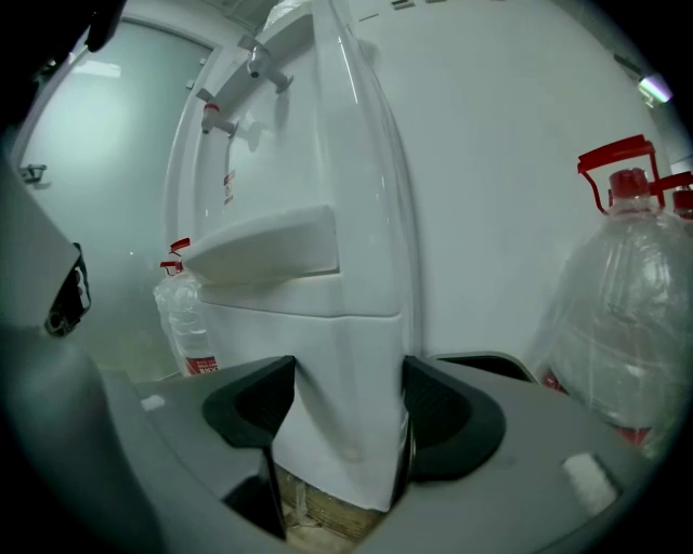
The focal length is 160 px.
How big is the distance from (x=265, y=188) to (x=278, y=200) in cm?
2.3

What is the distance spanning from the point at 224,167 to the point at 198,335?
352 millimetres

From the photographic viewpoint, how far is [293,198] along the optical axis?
4.11 inches

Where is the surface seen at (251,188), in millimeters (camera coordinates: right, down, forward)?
(-103, -94, 152)

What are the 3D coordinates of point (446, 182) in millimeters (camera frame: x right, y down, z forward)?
(150, -140, 204)

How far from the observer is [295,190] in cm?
10.6

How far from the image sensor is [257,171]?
0.146m

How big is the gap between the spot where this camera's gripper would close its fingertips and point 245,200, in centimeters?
18.2

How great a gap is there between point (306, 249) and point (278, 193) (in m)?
0.063

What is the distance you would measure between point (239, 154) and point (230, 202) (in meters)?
0.066

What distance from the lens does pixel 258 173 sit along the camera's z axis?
0.482 feet

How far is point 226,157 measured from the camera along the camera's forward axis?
0.576 feet

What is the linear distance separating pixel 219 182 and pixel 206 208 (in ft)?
0.186

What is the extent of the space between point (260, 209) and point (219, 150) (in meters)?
0.206

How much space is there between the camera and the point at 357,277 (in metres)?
0.076

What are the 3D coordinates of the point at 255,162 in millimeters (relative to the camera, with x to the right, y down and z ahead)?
(-101, -124, 146)

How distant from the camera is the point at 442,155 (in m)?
0.198

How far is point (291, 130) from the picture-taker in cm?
11.8

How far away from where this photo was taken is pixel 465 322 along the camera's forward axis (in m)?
0.241
